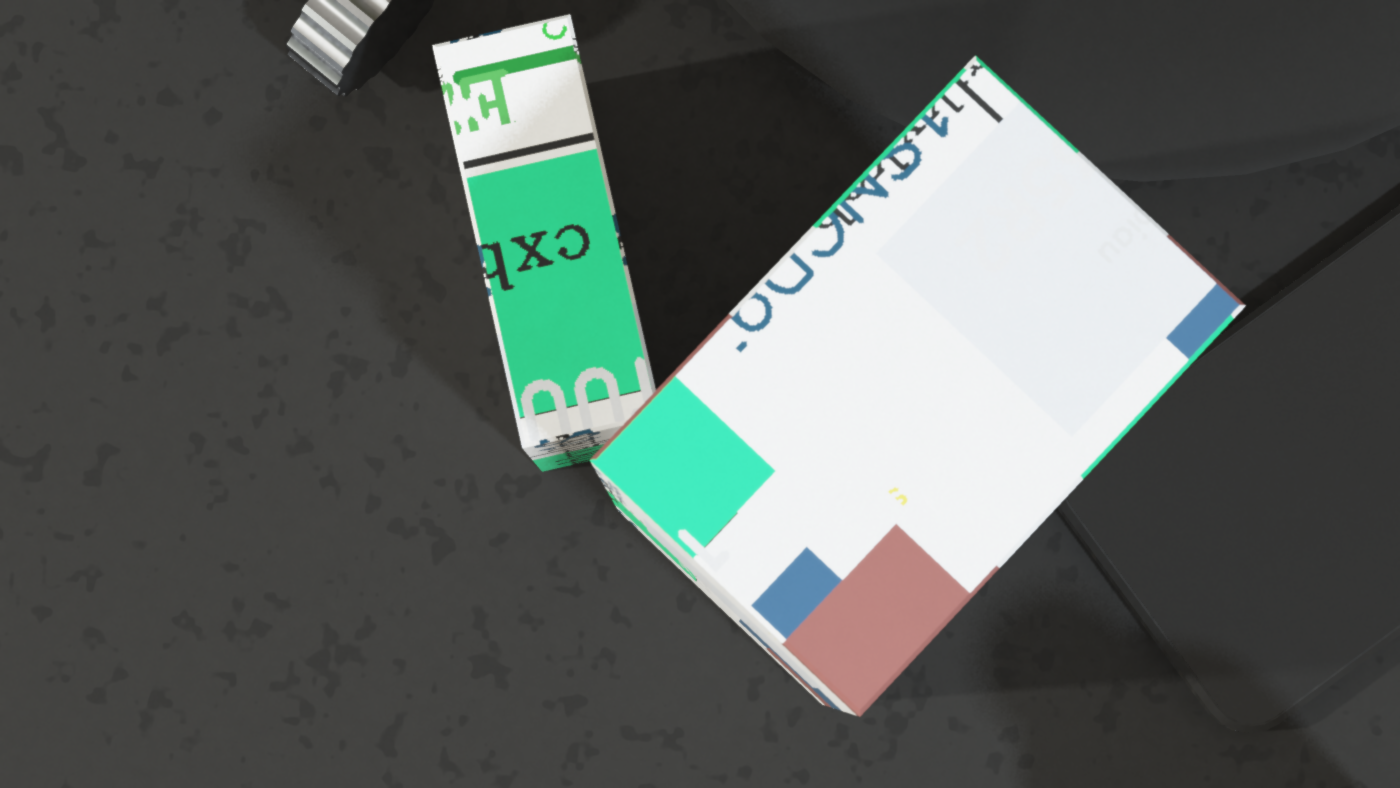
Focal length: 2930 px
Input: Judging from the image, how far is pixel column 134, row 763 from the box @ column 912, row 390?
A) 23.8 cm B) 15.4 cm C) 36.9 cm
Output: A
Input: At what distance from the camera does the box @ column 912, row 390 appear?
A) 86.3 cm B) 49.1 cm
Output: B
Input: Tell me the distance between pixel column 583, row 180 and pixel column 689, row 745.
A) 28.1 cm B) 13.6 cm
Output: B
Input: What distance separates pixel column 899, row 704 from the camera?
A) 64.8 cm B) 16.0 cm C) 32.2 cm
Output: A
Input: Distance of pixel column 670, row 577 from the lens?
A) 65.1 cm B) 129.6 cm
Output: A
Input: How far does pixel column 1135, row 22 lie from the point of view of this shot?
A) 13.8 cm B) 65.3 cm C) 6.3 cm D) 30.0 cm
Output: B
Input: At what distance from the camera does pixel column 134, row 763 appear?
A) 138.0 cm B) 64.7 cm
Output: B
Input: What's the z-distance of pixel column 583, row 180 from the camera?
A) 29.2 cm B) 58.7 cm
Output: B
